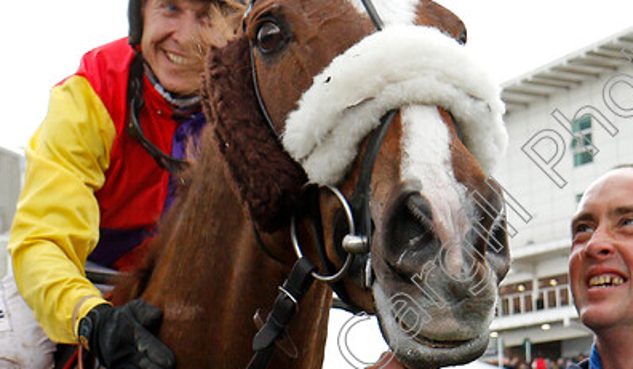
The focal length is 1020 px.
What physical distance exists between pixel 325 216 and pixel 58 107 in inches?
39.9

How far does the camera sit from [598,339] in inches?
81.3

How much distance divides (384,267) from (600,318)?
810 millimetres

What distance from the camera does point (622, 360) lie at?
80.7 inches

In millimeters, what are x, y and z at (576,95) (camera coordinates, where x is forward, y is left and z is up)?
(27561, -7088, 2444)

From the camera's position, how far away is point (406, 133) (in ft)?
4.83

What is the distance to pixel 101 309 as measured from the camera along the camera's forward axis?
77.6 inches

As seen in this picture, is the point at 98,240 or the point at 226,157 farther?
the point at 98,240

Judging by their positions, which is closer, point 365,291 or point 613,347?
point 365,291

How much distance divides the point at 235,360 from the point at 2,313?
0.82 meters

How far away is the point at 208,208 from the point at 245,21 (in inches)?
15.2

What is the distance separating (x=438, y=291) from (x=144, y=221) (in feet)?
4.53

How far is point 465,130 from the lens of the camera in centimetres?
155

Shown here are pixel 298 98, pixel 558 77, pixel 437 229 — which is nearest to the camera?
pixel 437 229

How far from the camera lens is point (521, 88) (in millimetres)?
27938

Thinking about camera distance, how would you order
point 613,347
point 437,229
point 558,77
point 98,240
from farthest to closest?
1. point 558,77
2. point 98,240
3. point 613,347
4. point 437,229

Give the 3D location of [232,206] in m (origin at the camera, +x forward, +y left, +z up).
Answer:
(1.93, 0.16, -0.04)

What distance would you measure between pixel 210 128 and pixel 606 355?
36.4 inches

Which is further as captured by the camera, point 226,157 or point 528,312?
point 528,312

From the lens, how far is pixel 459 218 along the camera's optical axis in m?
1.35

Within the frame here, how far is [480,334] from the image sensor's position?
4.44 ft

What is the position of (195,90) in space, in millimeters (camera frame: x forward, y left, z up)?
(2258, 265, 207)

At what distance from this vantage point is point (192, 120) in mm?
2400
